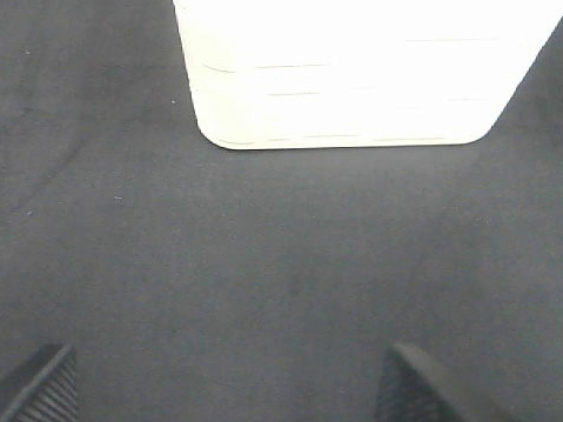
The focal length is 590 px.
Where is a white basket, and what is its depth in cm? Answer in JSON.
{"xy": [369, 54], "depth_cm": 34.4}
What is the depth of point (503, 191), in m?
0.40
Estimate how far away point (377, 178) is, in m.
0.41
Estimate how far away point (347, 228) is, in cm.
38.8
